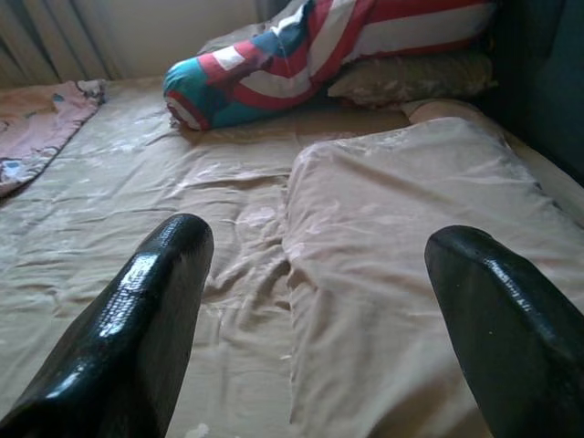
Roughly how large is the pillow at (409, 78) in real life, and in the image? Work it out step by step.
Physical size ≈ 39.7 cm
Opposite edges: (330, 86), (491, 71)
Size in the image = √((491 − 330)² + (86 − 71)²) = 162 px
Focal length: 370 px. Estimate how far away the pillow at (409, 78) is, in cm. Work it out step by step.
Distance = focal length × physical size / size in the image = 370 × 39.7 / 162 = 90.7 cm
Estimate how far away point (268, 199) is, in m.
0.763
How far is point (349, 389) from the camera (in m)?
0.318
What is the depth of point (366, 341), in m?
0.350
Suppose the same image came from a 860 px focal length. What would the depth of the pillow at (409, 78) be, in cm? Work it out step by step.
Distance = focal length × physical size / size in the image = 860 × 39.7 / 162 = 210.8 cm
